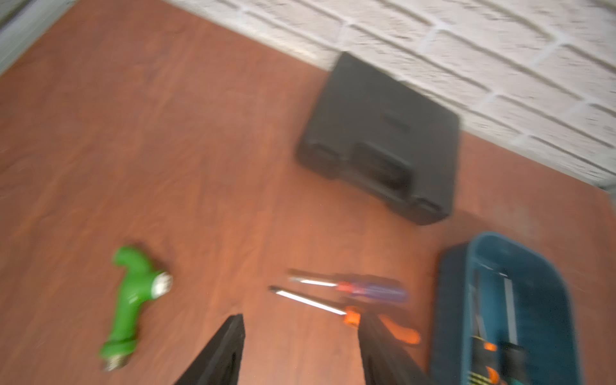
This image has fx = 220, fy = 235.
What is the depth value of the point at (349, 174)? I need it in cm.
30.7 cm
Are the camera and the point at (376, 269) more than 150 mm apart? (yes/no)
Yes
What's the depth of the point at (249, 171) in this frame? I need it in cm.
31.4 cm
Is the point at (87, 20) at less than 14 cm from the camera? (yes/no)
No
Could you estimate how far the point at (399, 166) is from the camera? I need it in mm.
304 mm
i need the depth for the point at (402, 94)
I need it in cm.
34.0 cm
